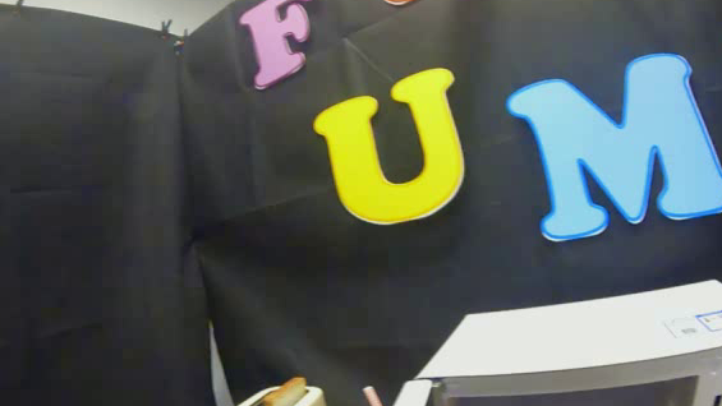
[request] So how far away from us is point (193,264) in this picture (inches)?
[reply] around 41.3 in
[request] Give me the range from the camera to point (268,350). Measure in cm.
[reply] around 95.1 cm
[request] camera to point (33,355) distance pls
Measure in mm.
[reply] around 600 mm
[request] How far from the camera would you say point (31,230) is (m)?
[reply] around 0.686 m
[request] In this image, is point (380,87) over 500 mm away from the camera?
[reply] yep
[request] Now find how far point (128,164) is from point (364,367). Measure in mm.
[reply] around 809 mm
